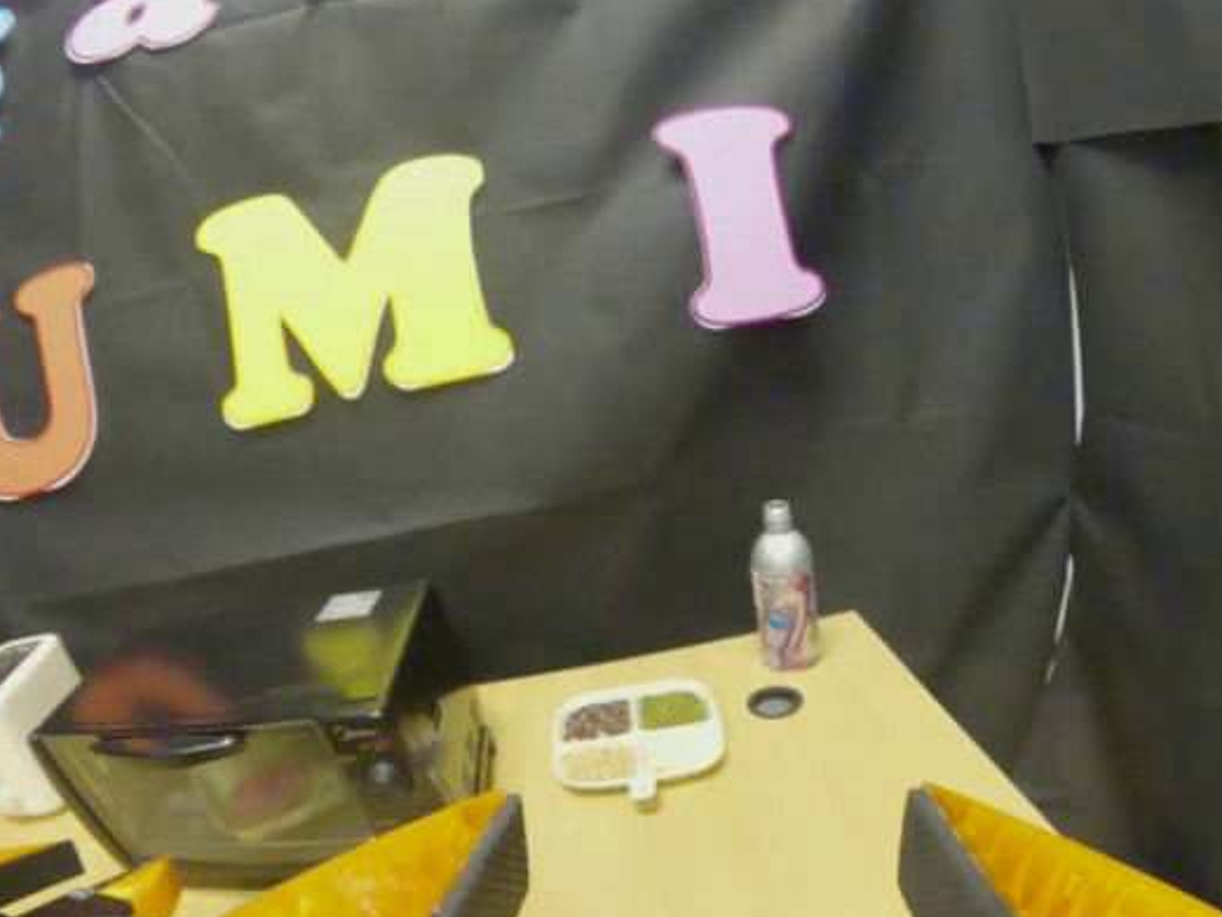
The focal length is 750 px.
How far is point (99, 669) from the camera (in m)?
0.499
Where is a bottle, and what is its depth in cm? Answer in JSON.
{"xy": [782, 552], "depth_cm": 71.8}
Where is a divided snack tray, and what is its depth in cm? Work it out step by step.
Position in the image: (636, 735)
Opposite edges: (554, 760), (723, 729)
Span in pixels = sqrt((723 - 554)^2 + (760 - 729)^2) = 172 px
Physical span ≈ 15.6 cm
Distance = focal length * physical span / span in pixels = 750 * 15.6 / 172 = 68.0 cm
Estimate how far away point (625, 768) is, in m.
0.604
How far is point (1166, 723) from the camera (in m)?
0.843
